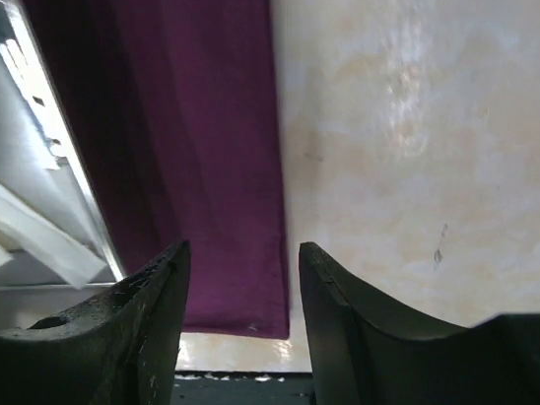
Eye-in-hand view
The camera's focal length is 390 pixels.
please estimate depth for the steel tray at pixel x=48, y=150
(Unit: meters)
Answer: 0.168 meters.
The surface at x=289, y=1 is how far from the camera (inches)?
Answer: 5.3 inches.
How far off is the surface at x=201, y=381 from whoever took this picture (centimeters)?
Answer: 24.7 centimeters.
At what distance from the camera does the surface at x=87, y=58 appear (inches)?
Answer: 5.7 inches.
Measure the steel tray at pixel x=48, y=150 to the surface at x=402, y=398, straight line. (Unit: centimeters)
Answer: 17.0 centimeters.
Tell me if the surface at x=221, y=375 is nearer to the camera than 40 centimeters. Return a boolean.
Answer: True
